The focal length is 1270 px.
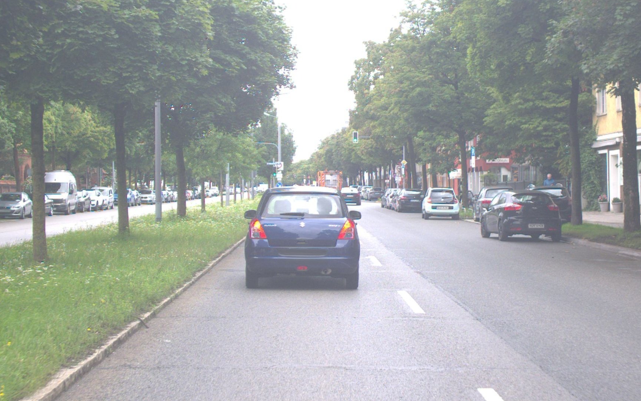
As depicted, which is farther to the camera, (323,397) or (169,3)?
(169,3)

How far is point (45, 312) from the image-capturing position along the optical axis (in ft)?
41.3

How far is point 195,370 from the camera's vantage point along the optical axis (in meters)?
10.6

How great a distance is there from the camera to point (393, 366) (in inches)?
421

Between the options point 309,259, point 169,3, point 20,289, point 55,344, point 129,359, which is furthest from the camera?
point 169,3

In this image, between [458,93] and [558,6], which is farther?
[458,93]

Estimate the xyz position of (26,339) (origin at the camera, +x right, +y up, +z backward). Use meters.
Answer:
(-2.32, -1.09, -10.05)

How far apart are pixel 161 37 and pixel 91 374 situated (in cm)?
997

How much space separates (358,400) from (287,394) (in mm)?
655

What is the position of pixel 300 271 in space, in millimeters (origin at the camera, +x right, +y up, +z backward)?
(-274, -973, -17599)

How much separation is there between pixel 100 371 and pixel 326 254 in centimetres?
768

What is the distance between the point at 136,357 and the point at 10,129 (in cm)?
5289

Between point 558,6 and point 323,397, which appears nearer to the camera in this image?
point 323,397

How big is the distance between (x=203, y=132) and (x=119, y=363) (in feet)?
108

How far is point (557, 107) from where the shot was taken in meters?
62.5

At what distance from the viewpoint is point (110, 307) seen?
41.0 ft

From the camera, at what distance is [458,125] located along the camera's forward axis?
221ft

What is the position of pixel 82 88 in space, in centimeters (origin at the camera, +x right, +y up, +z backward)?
(-352, 164, -1888)

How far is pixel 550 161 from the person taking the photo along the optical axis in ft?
251

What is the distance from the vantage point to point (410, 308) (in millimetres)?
15463

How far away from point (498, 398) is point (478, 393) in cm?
39

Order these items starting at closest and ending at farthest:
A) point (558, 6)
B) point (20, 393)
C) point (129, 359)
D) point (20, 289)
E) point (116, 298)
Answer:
1. point (20, 393)
2. point (129, 359)
3. point (116, 298)
4. point (20, 289)
5. point (558, 6)

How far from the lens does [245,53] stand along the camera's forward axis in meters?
27.4
